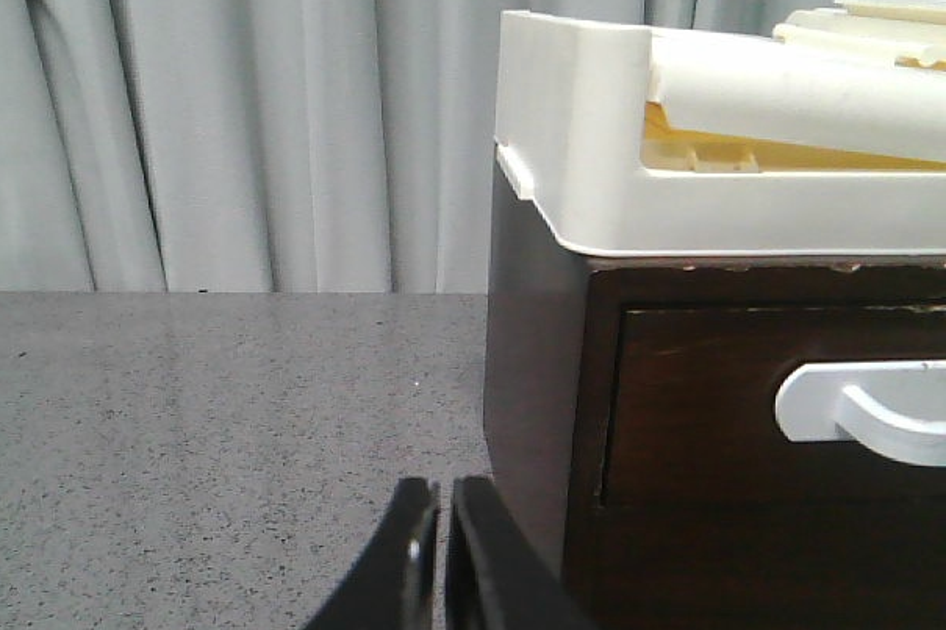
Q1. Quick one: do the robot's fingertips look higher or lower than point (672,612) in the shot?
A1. higher

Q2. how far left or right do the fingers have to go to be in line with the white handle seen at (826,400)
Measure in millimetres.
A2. right 131 millimetres

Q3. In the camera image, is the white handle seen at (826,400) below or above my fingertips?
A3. above

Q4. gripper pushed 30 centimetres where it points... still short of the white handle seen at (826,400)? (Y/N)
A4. N

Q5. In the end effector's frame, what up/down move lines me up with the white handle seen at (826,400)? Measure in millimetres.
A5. down 48 millimetres

